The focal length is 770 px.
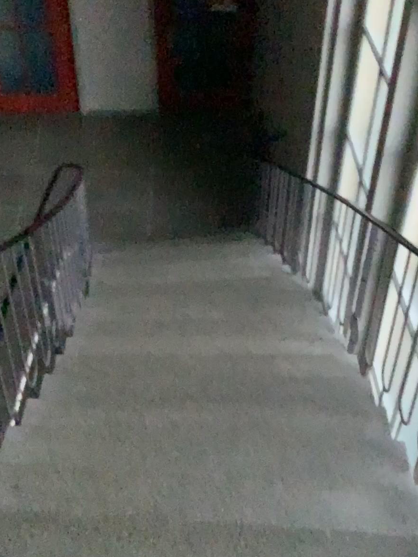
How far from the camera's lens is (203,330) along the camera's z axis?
4.52 m

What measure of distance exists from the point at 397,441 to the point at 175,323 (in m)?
1.74

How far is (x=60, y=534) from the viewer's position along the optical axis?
92.4 inches

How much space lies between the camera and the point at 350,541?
2400 mm

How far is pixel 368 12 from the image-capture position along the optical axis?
190 inches

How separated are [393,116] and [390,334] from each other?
127 cm

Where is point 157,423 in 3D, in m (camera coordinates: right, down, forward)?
(-0.22, 0.62, 3.24)

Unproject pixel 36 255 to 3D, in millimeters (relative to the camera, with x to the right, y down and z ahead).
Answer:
(-867, -115, 3812)

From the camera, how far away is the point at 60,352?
4074 mm

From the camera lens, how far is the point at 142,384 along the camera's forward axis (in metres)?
3.68

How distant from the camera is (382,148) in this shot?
14.5 ft

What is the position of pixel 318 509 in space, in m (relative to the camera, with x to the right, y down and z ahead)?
(0.37, 0.78, 2.59)

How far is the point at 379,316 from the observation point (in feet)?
15.5

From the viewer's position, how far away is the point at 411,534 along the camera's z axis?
2.45 meters

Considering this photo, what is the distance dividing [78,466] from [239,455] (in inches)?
24.3
